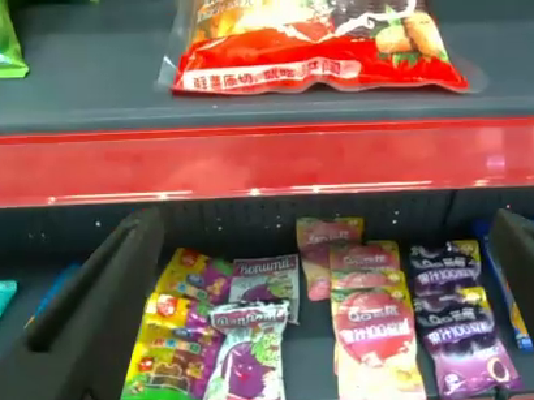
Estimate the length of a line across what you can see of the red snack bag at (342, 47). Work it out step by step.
Physical span: about 15.1 cm
Edge pixels: (188, 47), (444, 47)
Span in pixels = 444 - 188 = 256 px
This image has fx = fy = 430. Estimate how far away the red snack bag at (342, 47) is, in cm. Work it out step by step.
Depth = focal length * physical span / span in pixels = 430 * 15.1 / 256 = 25.4 cm
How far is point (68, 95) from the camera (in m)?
0.26
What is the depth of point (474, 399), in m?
0.54
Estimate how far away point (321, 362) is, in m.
0.58
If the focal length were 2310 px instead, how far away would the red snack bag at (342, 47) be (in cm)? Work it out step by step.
Depth = focal length * physical span / span in pixels = 2310 * 15.1 / 256 = 136.3 cm
